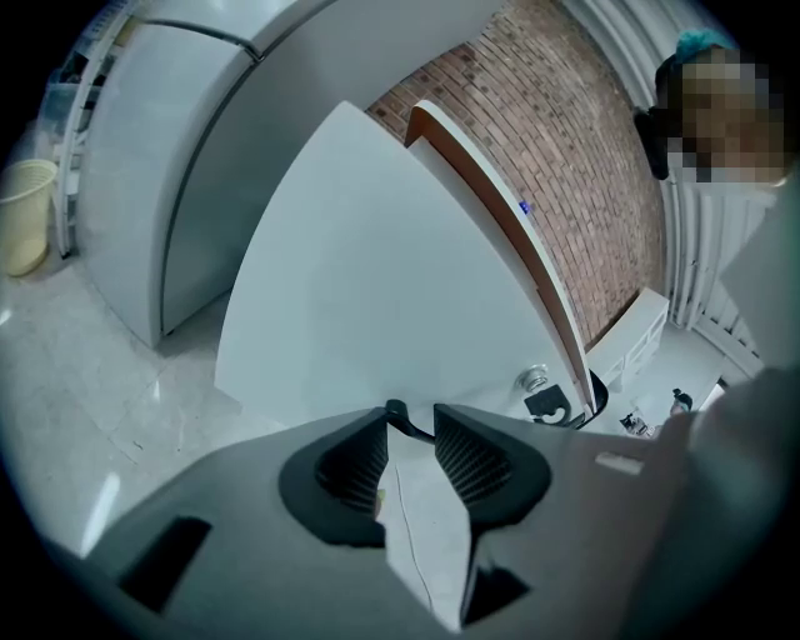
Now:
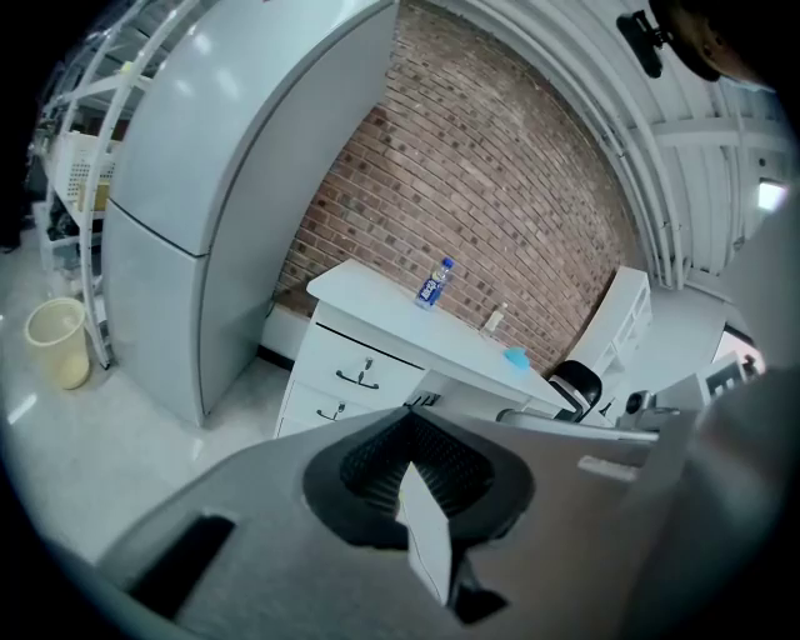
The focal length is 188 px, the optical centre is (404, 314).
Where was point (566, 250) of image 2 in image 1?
[607, 252]
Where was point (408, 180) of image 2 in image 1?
[483, 120]
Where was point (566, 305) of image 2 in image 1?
[592, 308]
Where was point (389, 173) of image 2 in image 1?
[465, 106]
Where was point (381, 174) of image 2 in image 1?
[457, 105]
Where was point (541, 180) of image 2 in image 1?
[603, 175]
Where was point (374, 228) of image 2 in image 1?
hidden
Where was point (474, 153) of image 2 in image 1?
[551, 122]
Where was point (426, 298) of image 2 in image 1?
hidden
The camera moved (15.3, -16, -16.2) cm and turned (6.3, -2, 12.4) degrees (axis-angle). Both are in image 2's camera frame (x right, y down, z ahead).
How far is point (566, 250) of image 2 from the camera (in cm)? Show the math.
Match in image 1: (607, 252)
Lens distortion: too large to triangulate
Depth ≈ 101.1 cm
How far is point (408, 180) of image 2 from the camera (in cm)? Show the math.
Match in image 1: (483, 120)
Lens distortion: too large to triangulate
Depth ≈ 76.8 cm
